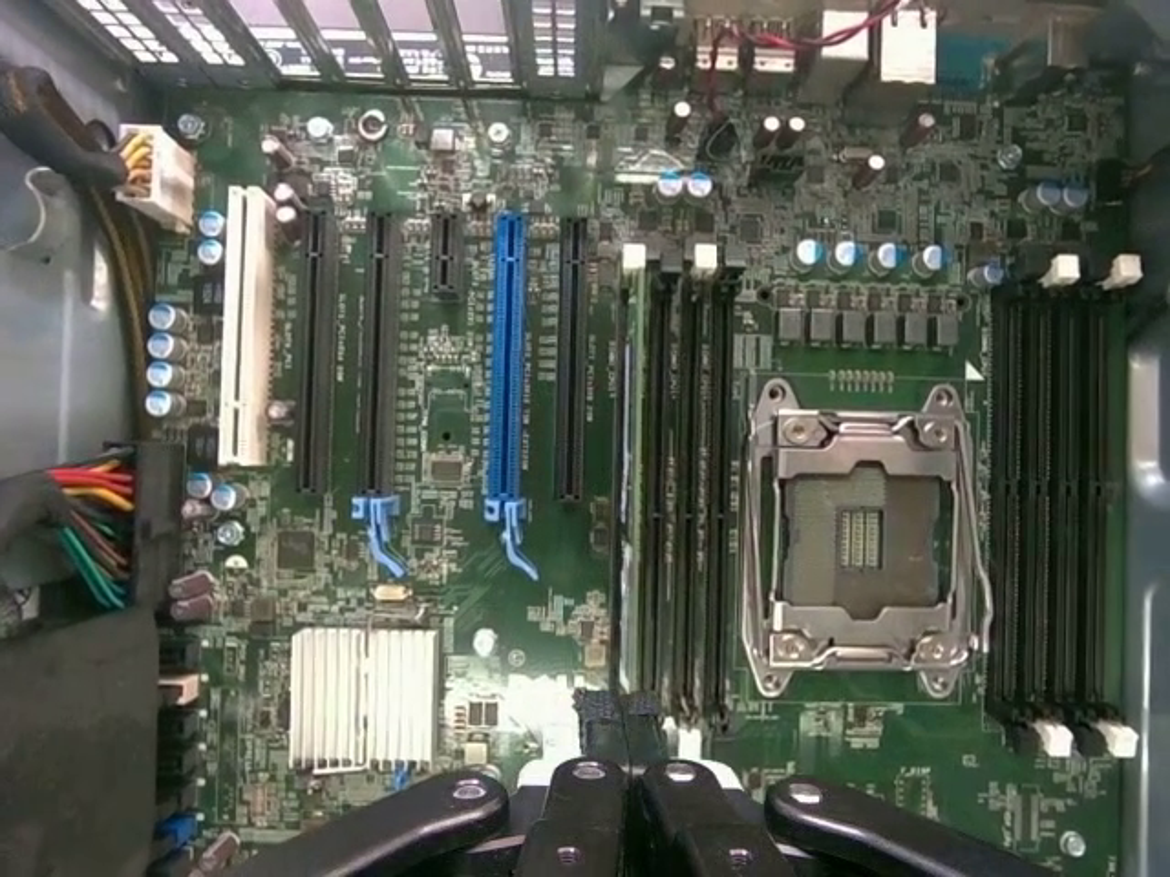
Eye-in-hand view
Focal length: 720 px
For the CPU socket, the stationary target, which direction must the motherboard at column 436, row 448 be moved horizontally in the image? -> right
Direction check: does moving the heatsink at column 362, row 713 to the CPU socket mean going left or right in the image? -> right
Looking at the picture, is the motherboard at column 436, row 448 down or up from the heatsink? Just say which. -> up
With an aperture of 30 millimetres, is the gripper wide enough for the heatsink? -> nope
